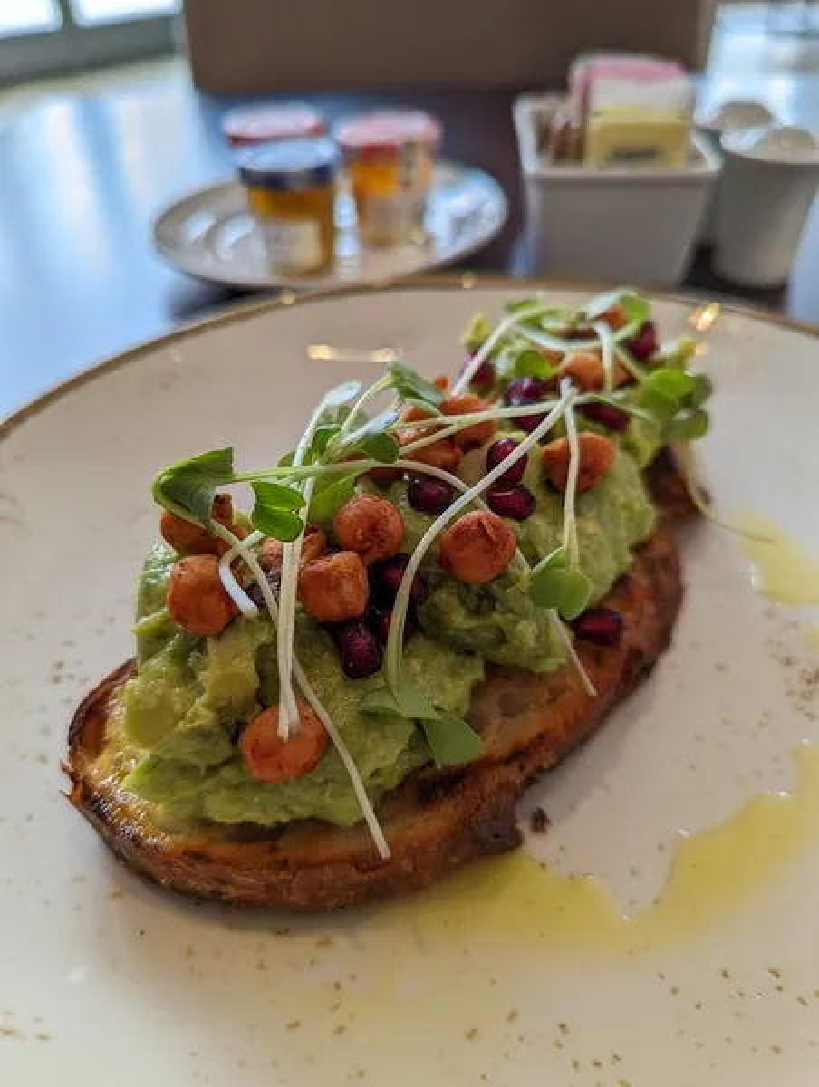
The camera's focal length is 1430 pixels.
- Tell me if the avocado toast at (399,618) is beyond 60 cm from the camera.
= no
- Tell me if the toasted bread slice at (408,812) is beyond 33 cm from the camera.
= no
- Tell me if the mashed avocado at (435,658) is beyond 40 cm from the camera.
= no
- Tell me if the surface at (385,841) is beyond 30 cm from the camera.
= no
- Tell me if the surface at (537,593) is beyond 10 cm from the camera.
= yes
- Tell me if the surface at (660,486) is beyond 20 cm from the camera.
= yes
